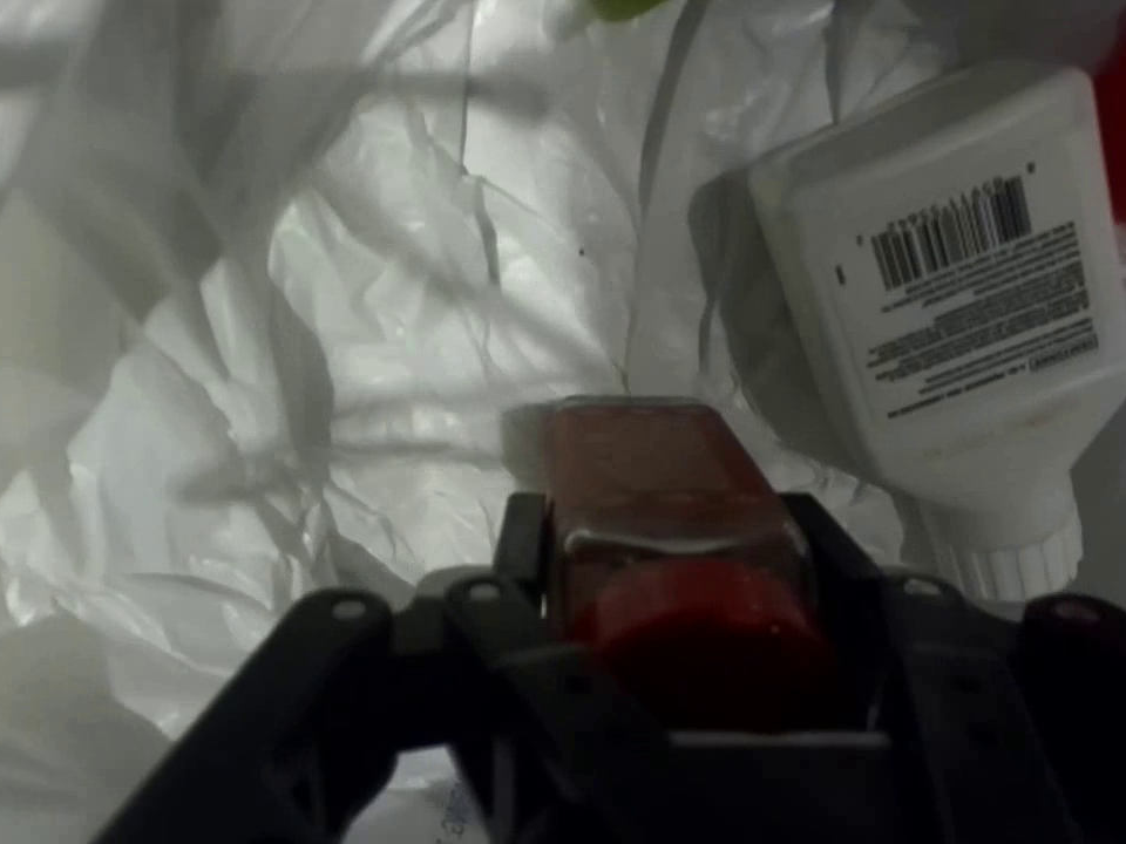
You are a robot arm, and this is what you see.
The length of the white bottle located at (957,270) is about 9.0 centimeters.
The range from the camera to the white bottle located at (957,270) is 16.3 centimeters.
